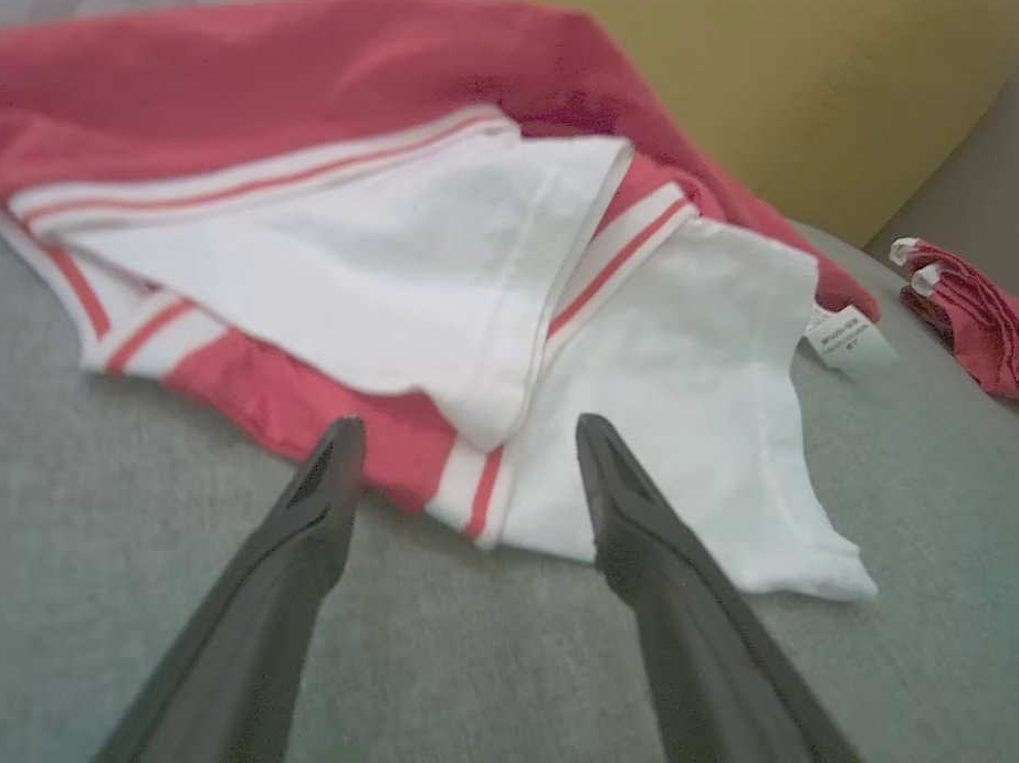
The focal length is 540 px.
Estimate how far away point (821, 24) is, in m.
0.584
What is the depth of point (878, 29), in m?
0.553
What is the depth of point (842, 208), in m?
0.693
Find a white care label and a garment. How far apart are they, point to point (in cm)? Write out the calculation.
White care label: pixel (851, 347), depth ≈ 23.8 cm
Garment: pixel (999, 336), depth ≈ 33.7 cm
Offset in the image plane ≈ 17.6 cm
Depth offset = 33.7 − 23.8 = 9.9 cm
Straight-line distance = √(offset in the image plane² + depth offset²) = √(17.6² + 9.9²) = 20.2 cm
